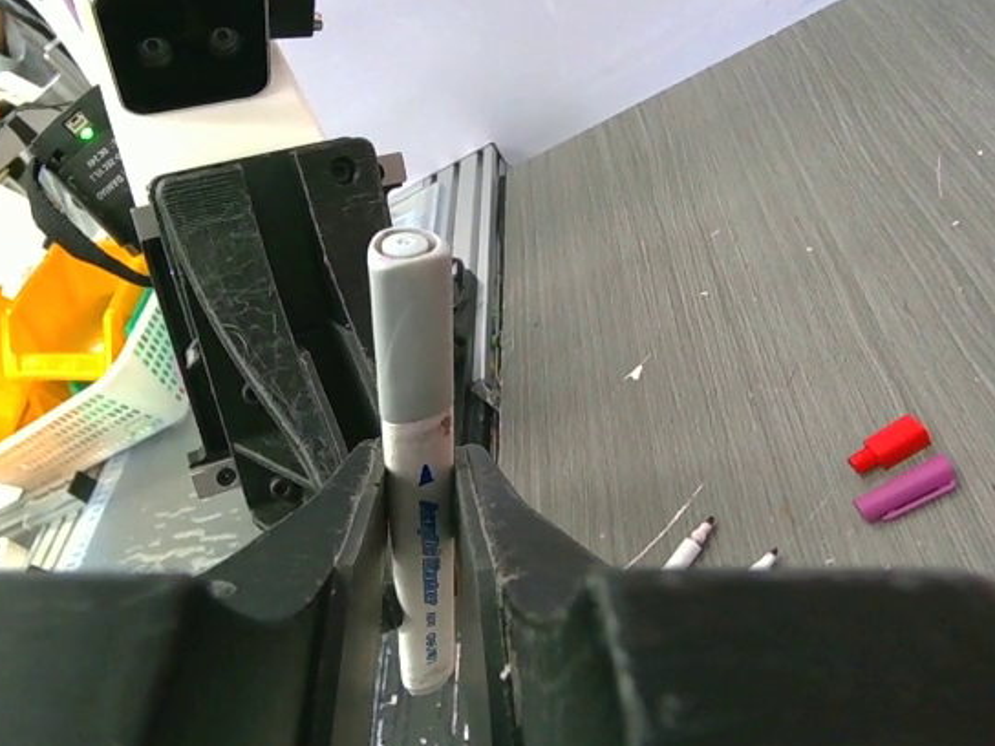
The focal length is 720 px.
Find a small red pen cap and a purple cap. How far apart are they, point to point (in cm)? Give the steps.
Small red pen cap: pixel (906, 436), depth: about 32.2 cm
Purple cap: pixel (909, 490), depth: about 30.9 cm
Offset across the image: about 2.4 cm
Depth offset = 32.2 - 30.9 = 1.3 cm
Straight-line distance = sqrt(offset across the image^2 + depth offset^2) = sqrt(2.4^2 + 1.3^2) = 2.7 cm
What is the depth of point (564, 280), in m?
0.557
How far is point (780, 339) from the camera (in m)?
0.408
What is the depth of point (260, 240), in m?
0.183
